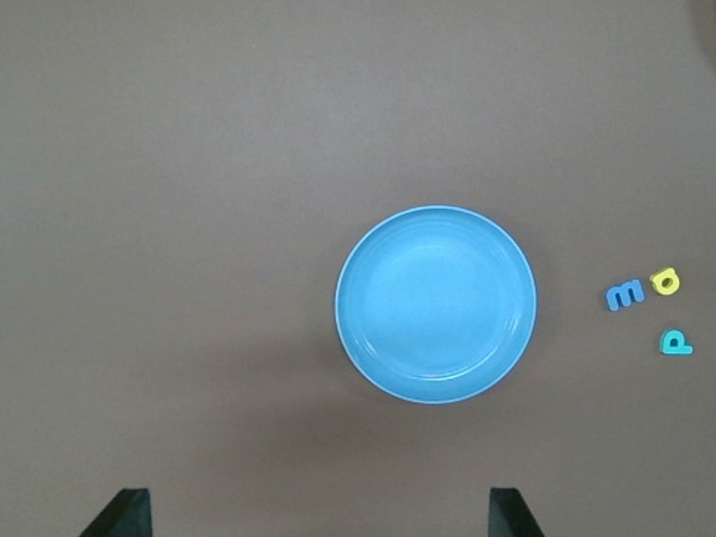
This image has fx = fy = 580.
Find the depth of the spot at pixel (36, 488). I need it in m.
Answer: About 0.604 m
I want to know how far the spot at pixel (133, 219) is from the spot at pixel (561, 173). I need it in m.
Answer: About 0.430 m
Quick sanity check: the spot at pixel (219, 151) more than 1.4 m out from the camera?
Answer: No
